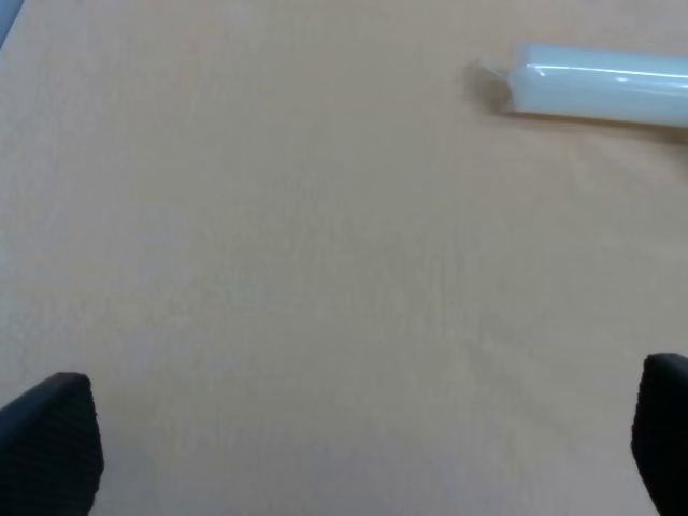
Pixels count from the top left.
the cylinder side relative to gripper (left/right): Right
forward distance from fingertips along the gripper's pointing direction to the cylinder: 14.2 inches
